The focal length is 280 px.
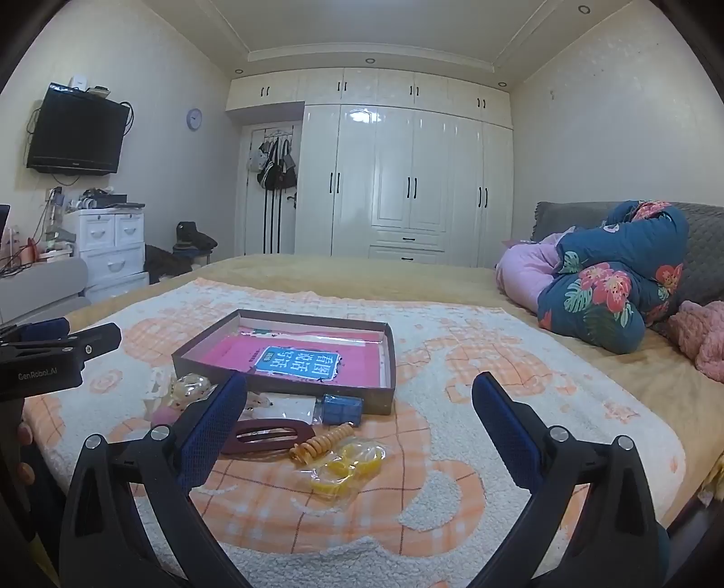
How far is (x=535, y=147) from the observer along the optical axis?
6.773 feet

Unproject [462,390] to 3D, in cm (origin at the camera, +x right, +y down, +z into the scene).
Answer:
(14.4, 13.0, 35.7)

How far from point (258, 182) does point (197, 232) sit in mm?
1308

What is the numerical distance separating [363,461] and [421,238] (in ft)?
9.178

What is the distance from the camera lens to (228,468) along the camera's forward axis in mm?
192

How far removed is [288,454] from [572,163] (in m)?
2.526

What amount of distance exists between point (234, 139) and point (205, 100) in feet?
2.781

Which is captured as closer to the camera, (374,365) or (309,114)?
(374,365)

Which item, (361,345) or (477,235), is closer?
(361,345)

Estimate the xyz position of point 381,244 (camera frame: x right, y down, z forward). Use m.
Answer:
(0.227, -0.549, 2.862)

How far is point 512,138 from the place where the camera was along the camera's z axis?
97.29 inches

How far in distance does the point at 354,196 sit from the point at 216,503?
9.430 feet

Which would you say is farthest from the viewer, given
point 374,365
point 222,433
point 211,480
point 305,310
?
point 305,310

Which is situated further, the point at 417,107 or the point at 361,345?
the point at 417,107

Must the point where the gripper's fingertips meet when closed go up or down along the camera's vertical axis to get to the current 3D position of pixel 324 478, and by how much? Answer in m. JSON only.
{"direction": "down", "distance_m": 0.112}

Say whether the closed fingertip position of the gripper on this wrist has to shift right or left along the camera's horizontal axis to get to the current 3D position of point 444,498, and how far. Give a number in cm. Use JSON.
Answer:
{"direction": "right", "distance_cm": 7.0}

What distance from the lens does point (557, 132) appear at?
5.413 ft

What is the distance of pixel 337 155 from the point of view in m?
2.649

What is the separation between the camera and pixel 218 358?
15.59 inches

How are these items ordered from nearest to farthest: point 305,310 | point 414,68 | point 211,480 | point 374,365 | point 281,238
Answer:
point 211,480, point 374,365, point 305,310, point 414,68, point 281,238

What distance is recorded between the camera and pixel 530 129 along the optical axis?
2.073 m

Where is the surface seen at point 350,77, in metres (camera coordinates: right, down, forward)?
(-0.100, -2.466, 2.387)

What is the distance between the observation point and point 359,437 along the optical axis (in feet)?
0.864

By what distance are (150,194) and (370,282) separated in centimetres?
203.1

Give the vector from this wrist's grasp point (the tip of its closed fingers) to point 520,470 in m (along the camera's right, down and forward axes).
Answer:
(0.047, 0.015, -0.069)

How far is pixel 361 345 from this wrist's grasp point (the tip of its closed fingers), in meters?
0.373

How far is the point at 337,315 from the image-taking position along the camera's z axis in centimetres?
64.4
